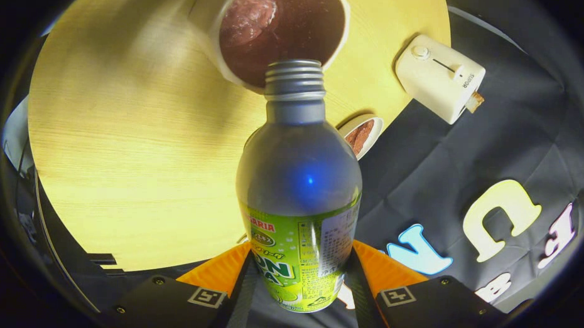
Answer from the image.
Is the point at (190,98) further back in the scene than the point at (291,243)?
yes
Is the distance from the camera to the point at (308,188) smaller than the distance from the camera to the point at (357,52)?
yes
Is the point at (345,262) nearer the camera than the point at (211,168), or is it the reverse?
point at (345,262)
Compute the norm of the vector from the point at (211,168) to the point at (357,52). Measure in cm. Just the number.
34.9
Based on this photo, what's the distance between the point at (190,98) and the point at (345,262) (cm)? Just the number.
25.9
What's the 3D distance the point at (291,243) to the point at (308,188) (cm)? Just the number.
3.4
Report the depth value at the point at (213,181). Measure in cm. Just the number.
35.4
